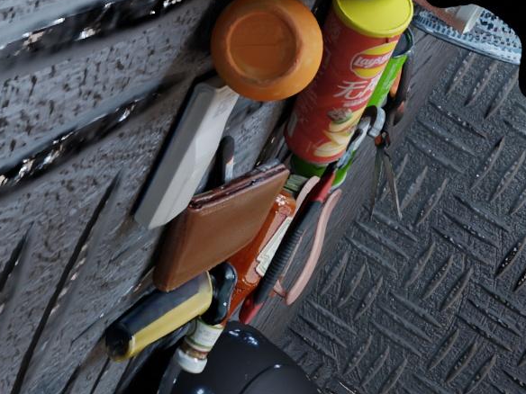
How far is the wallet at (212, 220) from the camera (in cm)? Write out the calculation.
Opposite edges: (155, 264), (288, 176)
Real span across the view ~ 13.9 cm
Span in the image = sqrt((288 - 155)**2 + (264 - 176)**2) = 159 px
Focal length ~ 830 px
Depth = focal length * real span / span in the image = 830 * 13.9 / 159 = 72.6 cm
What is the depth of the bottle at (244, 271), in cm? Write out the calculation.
Opposite edges: (292, 194), (180, 368)
Real span across the view ~ 21.6 cm
Span in the image = sqrt((292 - 180)**2 + (368 - 194)**2) = 207 px
Depth = focal length * real span / span in the image = 830 * 21.6 / 207 = 86.6 cm
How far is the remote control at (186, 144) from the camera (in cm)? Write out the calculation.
Opposite edges: (221, 80), (150, 229)
Real span across the view ~ 11.2 cm
Span in the image = sqrt((221 - 150)**2 + (229 - 80)**2) = 165 px
Depth = focal length * real span / span in the image = 830 * 11.2 / 165 = 56.3 cm
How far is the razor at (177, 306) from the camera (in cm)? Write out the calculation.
Opposite edges: (104, 338), (235, 283)
Real span across the view ~ 13.1 cm
Span in the image = sqrt((235 - 104)**2 + (338 - 283)**2) = 142 px
Depth = focal length * real span / span in the image = 830 * 13.1 / 142 = 76.6 cm
